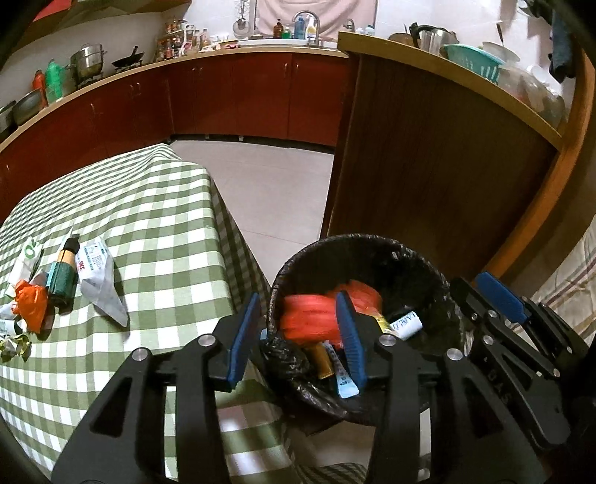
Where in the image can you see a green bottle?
[63, 275]

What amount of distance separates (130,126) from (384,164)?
64.11 inches

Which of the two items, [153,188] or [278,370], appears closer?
[278,370]

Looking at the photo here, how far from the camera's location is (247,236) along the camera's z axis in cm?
100.0

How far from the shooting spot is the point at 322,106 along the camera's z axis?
1.314 meters

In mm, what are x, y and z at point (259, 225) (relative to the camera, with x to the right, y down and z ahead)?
(-183, -72, 1049)

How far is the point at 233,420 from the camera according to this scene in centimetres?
9.0

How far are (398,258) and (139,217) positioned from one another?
298 mm

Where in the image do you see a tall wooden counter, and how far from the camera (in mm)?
(428, 178), 434 mm

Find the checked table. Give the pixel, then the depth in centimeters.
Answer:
[157,223], 18.1 centimeters

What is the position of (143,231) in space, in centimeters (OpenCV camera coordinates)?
(-13.9, -0.9, 17.2)

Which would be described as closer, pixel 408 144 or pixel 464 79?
pixel 464 79

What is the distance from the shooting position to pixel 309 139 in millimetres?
1517

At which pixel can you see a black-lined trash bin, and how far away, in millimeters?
[358, 238], 275 millimeters

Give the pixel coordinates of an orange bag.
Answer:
(32, 301)

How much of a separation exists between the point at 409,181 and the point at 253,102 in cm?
135.7

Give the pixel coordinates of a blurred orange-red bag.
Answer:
(309, 316)

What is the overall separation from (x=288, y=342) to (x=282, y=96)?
5.062 feet

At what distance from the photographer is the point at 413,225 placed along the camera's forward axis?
0.533m

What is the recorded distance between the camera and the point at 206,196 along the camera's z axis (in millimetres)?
215

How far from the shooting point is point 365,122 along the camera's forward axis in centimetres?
39.0

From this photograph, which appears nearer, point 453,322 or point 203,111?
point 453,322

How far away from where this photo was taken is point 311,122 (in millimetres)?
1416
